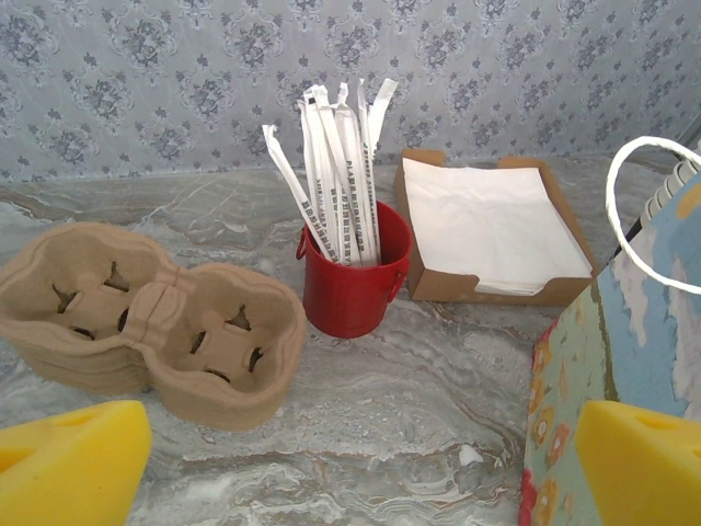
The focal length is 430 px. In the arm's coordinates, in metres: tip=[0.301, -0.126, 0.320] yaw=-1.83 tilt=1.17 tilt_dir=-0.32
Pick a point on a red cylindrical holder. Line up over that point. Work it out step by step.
Red cylindrical holder: pixel (348, 295)
Going straight down, the gripper lands: below the picture
Gap right in the picture ≈ 0.017 m
Gap up in the picture ≈ 0.203 m
Picture right, in the arm's axes = (cos(yaw), sin(yaw)) = (cos(-1.83), sin(-1.83)) = (-0.256, -0.967)
Picture up, in the arm's axes = (-sin(yaw), cos(yaw)) = (0.967, -0.256)
Move = gap right × picture right + gap up × picture up = 0.017 × (-0.256, -0.967) + 0.203 × (0.967, -0.256) = (0.192, -0.068) m
Target = tip + move = (0.301, -0.126) + (0.192, -0.068) = (0.493, -0.194) m
Length of the move = √(0.192² + (-0.068)²) = 0.204 m
Lined up before the move (within 0.02 m)? 0.204 ≥ 0.02, so no
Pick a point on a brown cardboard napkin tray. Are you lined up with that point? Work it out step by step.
Brown cardboard napkin tray: pixel (494, 289)
Going straight down, the gripper lands: below the picture
Gap right in the picture ≈ 0.182 m
Gap up in the picture ≈ 0.257 m
Picture right, in the arm's axes = (cos(yaw), sin(yaw)) = (cos(-1.83), sin(-1.83)) = (-0.256, -0.967)
Picture up, in the arm's axes = (-sin(yaw), cos(yaw)) = (0.967, -0.256)
Move = gap right × picture right + gap up × picture up = 0.182 × (-0.256, -0.967) + 0.257 × (0.967, -0.256) = (0.202, -0.242) m
Target = tip + move = (0.301, -0.126) + (0.202, -0.242) = (0.503, -0.368) m
Length of the move = √(0.202² + (-0.242)²) = 0.315 m
Lined up (within 0.02 m)? 0.315 ≥ 0.02, so no
